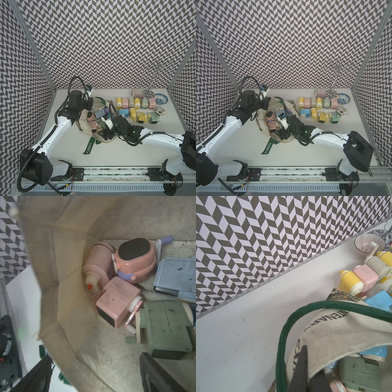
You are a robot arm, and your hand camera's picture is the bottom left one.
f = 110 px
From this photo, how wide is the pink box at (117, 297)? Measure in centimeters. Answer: About 5.5 cm, judging by the image.
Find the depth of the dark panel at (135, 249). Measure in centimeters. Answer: I'd say 18.3 cm.
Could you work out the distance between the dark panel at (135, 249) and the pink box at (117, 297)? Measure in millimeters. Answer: Close to 81 mm.
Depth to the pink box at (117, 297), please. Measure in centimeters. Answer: The camera is 18.3 cm from the pink box at (117, 297).
